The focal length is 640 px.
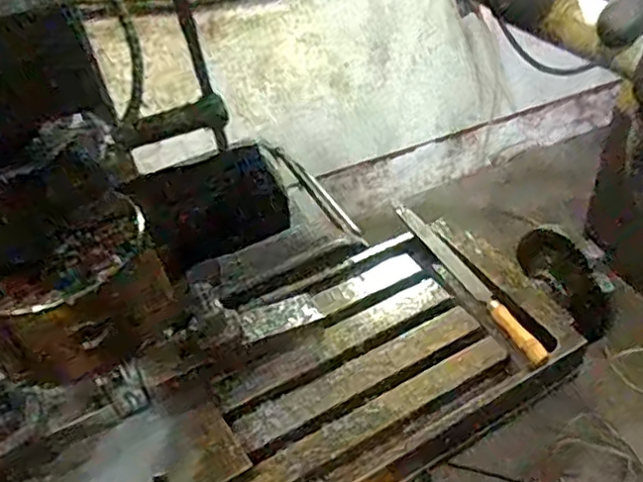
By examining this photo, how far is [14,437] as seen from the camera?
0.508 meters

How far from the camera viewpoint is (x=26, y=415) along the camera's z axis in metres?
0.516

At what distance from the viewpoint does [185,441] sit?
534mm

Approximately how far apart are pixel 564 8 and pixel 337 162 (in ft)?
5.748

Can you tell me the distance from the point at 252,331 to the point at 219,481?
135mm

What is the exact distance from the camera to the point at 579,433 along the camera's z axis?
4.600 feet

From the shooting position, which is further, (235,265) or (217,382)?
(235,265)

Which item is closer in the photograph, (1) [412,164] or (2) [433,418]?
(2) [433,418]

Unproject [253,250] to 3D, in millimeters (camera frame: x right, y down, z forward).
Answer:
(-66, 12, 688)

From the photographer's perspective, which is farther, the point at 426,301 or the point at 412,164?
the point at 412,164

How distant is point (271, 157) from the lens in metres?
0.817

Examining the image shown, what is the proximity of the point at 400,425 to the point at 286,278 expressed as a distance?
207 mm

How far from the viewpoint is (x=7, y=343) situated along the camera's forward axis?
519 mm

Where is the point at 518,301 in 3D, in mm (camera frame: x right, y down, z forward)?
(205, 62, 643)

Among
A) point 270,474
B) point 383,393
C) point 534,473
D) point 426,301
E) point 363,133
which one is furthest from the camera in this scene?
point 363,133

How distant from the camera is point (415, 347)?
0.610m

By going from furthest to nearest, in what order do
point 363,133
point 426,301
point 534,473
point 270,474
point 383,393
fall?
point 363,133
point 534,473
point 426,301
point 383,393
point 270,474

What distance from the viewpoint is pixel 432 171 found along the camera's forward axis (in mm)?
2210

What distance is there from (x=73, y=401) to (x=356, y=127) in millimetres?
1569

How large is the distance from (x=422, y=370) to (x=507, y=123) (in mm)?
1784

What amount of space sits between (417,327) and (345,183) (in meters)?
1.458

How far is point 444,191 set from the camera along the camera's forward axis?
2.275 metres

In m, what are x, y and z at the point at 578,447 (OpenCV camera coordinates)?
(0.605, 0.489, 1.400)
